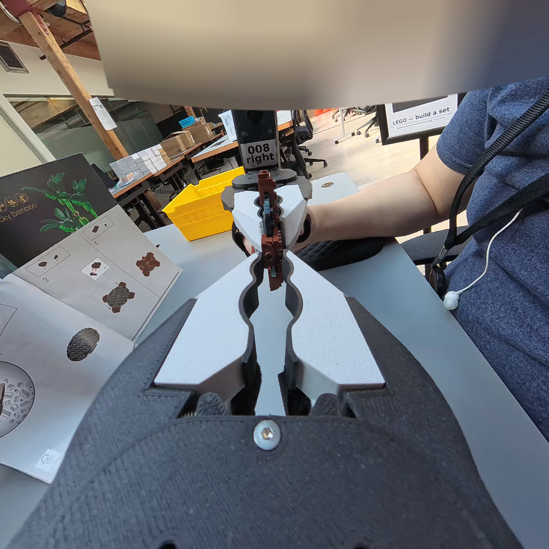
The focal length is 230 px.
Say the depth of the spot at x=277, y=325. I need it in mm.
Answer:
approximately 308 millimeters
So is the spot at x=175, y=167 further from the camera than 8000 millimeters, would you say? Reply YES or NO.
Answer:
NO
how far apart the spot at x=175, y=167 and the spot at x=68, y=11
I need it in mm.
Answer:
approximately 3327 millimeters
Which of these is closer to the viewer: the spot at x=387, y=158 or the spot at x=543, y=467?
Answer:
the spot at x=543, y=467
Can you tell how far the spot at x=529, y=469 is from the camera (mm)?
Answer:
approximately 148 millimeters
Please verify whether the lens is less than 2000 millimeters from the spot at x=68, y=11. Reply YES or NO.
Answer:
NO
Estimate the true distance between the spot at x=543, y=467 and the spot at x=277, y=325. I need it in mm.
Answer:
approximately 239 millimeters
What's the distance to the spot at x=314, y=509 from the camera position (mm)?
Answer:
approximately 40 millimeters
